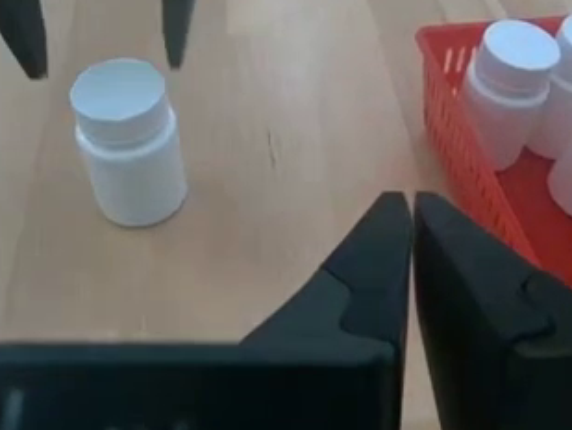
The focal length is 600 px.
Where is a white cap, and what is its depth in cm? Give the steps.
Pixel: (121, 91)
Endpoints: (73, 108), (165, 95)
Apparent size = sqrt((165 - 73)**2 + (108 - 95)**2) = 93 px
Real size ~ 3.4 cm
Depth = focal length * real size / apparent size = 600 * 3.4 / 93 = 21.9 cm
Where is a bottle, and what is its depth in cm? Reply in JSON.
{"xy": [128, 138], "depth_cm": 23.3}
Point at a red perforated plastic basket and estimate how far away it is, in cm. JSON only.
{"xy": [502, 197], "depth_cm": 23.9}
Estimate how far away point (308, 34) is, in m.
0.379
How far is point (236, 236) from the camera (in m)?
0.274
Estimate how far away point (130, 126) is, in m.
0.229
